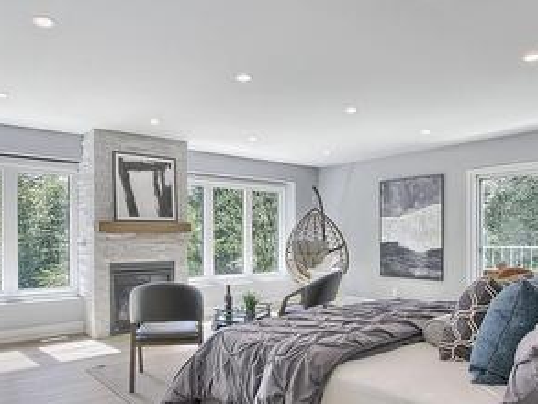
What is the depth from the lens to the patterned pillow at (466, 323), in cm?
209.6
